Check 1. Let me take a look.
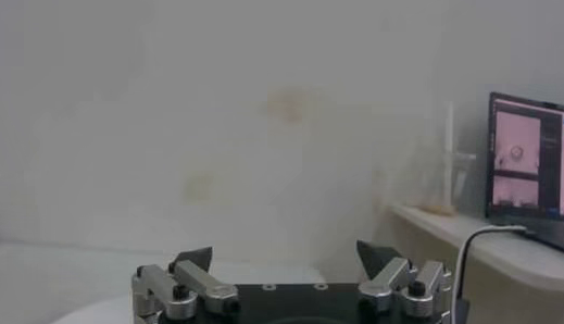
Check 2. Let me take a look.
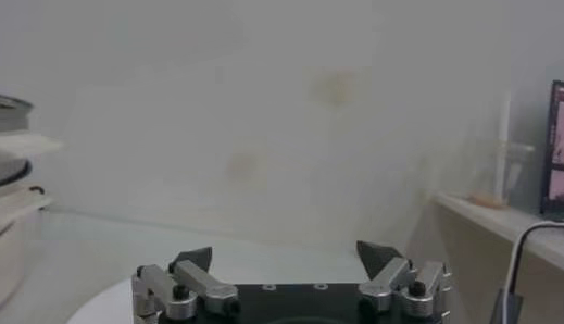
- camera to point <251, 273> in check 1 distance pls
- 66.4 cm
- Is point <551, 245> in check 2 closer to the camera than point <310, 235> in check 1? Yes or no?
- yes
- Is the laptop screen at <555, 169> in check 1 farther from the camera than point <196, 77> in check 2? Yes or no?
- yes
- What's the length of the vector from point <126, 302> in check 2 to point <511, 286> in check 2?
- 48.5 cm
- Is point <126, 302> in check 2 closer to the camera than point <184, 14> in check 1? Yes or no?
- yes
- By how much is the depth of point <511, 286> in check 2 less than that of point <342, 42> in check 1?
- 22.4 cm
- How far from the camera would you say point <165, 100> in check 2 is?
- 65.2 cm
